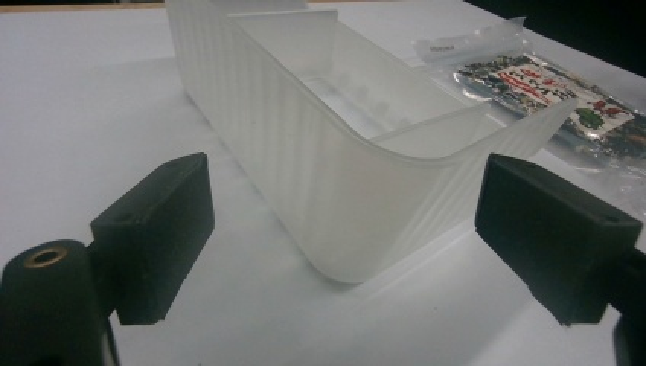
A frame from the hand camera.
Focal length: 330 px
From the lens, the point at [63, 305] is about 5.1 centimeters away.
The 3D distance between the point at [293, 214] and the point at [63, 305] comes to 11.4 centimeters.
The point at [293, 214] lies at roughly 16.3 centimeters from the camera.
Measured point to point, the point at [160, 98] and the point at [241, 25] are 8.4 centimeters apart.
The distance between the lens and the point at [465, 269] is 18.5 centimeters.
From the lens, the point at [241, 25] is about 24.7 centimeters away.
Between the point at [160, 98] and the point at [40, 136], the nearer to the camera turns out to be the point at [40, 136].
